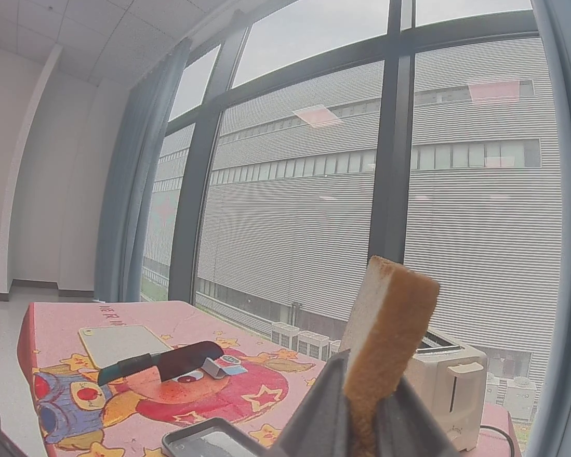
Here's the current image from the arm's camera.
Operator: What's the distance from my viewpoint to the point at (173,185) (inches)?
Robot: I'd say 87.1 inches.
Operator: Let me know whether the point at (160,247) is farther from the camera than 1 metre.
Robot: Yes.
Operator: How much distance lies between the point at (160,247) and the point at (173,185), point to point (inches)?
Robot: The distance is about 20.3 inches.
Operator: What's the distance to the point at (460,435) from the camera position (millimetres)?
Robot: About 257 millimetres.
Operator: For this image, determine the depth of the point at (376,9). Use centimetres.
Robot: It's about 111.6 centimetres away.
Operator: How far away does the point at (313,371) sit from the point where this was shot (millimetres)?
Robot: Somewhere near 583 millimetres.
